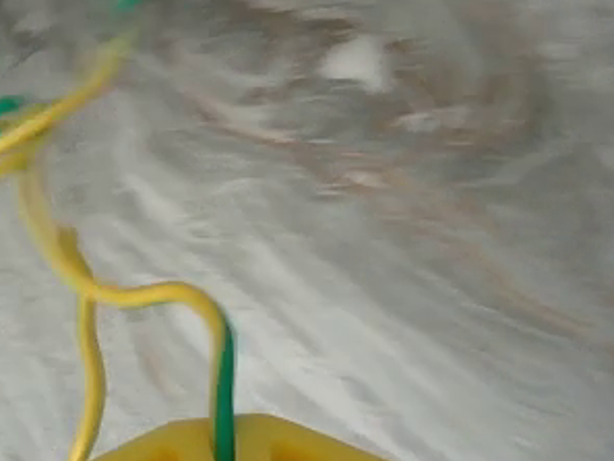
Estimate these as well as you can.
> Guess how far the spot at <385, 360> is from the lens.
0.228 m
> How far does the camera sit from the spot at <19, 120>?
0.284 m
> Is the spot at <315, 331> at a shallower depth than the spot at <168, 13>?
Yes
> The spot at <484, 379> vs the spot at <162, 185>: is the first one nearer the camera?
Yes
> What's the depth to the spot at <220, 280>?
0.248 m
